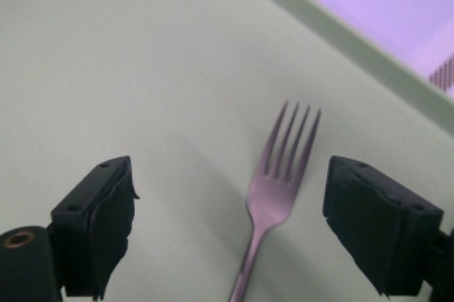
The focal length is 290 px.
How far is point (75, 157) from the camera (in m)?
0.176
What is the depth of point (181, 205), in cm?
15.9
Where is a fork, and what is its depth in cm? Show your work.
Pixel: (276, 181)
Opposite edges: (247, 202), (286, 216)
Span in pixels = √((286 − 247)² + (216 − 202)²) = 41 px
Real span ≈ 2.2 cm
Depth = focal length × real span / span in pixels = 290 × 2.2 / 41 = 15.6 cm
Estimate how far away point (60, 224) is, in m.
0.065
